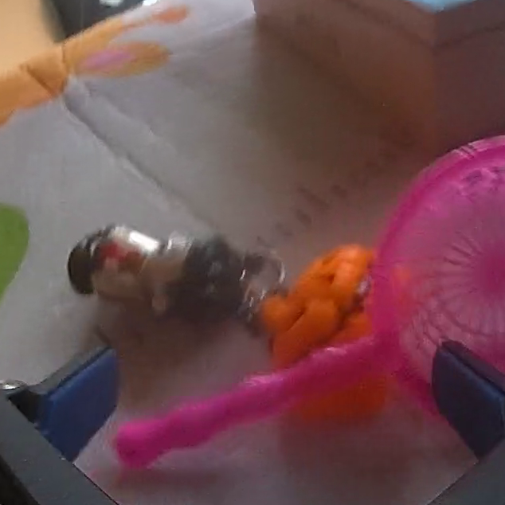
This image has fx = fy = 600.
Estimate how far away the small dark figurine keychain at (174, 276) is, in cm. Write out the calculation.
Real span: about 2.7 cm
Edges: (171, 315), (179, 234)
Span in the image = sqrt((179 - 171)^2 + (315 - 234)^2) = 81 px
Distance = focal length * real span / span in the image = 600 * 2.7 / 81 = 20.0 cm
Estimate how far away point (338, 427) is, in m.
0.160
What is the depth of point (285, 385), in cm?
14.9
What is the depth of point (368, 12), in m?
0.237
